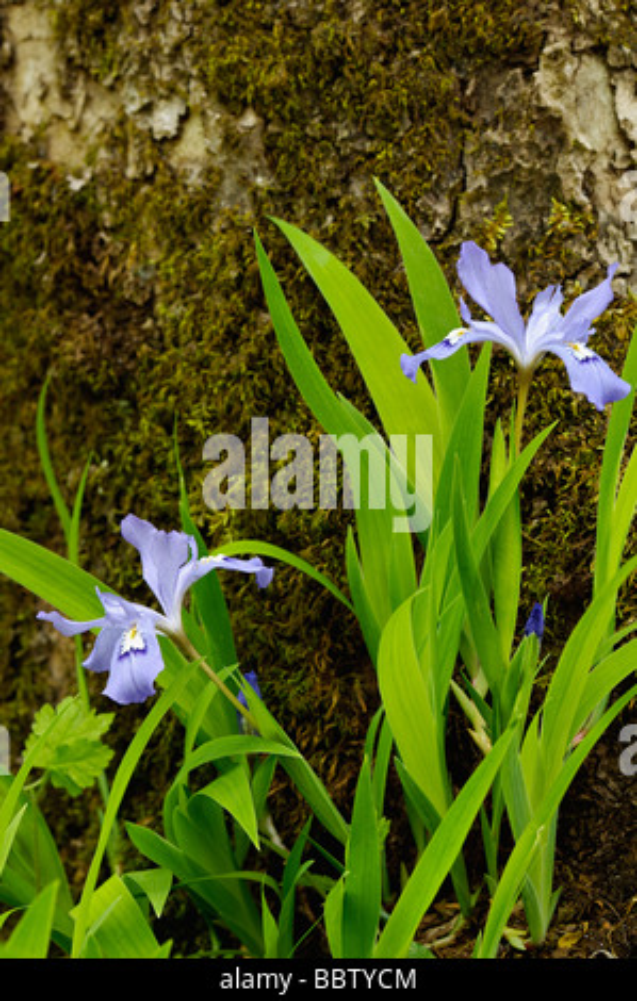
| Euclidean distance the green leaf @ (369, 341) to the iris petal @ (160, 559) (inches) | 4 |
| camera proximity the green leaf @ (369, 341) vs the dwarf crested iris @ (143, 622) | dwarf crested iris |
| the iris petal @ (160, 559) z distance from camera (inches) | 15 |
